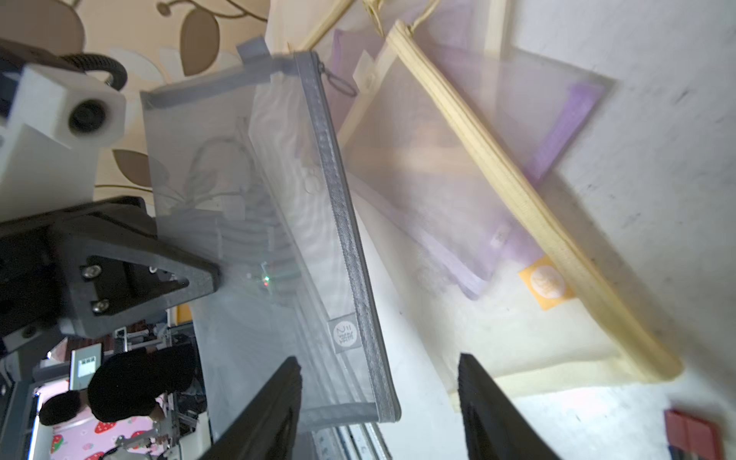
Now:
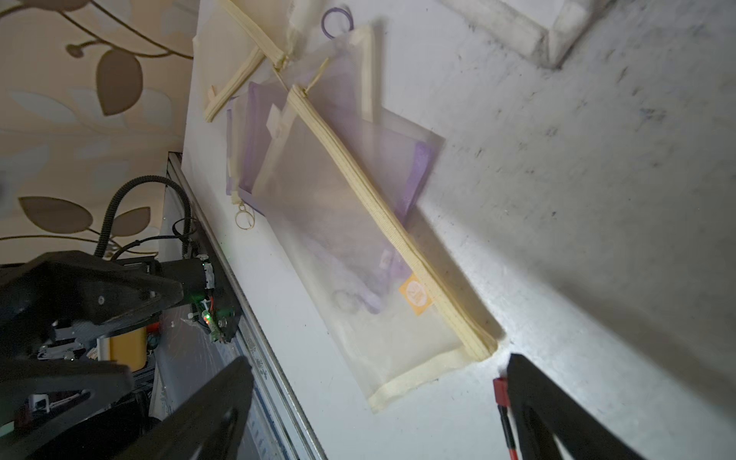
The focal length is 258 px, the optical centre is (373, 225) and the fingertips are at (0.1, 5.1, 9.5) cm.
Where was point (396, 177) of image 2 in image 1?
[531, 131]
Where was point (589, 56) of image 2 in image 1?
out of view
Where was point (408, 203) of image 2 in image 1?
[545, 165]
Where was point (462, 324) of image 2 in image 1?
[624, 328]
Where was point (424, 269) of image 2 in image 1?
[566, 248]
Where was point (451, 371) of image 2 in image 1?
[588, 386]
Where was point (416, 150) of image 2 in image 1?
[568, 95]
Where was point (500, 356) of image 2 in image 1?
[680, 382]
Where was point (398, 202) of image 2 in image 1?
[530, 163]
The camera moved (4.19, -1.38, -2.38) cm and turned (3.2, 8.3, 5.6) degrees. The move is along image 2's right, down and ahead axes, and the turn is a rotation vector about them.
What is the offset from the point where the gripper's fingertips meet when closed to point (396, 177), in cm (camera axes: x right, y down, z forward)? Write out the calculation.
Same point in image 1: (531, 131)
Lens distortion: small
Corrected for the turn = (531, 131) rotated by (-3.2, -8.3, -5.6) degrees = (473, 141)
Disparity in x = 473 - 396 = 77 px
Pixels from centre = 473 - 373 = 100 px
Depth = (focal length * move right - pixels from centre * move ahead) / disparity = (258 * 4.19 - 100 * (-2.38)) / 77 = (1081.02 - (-238)) / 77 = 1319.02 / 77 = 17.1 cm
Right of the camera ~ 1.5 cm
Down from the camera ~ -3.0 cm
Offset = (right, down, depth) - fingertips = (1.5, -3.0, 17.1) - (0.1, 5.1, 9.5) = (1.4, -8.1, 7.6) cm
Between the fingers? no
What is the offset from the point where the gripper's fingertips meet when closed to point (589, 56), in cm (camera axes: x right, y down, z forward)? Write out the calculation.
Same point in image 1: out of view, so can't triangulate
Depth ~ 11.1 cm
Right of the camera ~ 9.3 cm
Down from the camera ~ -6.8 cm
Offset = (right, down, depth) - fingertips = (9.3, -6.8, 11.1) - (0.1, 5.1, 9.5) = (9.2, -11.9, 1.6) cm
Between the fingers? no
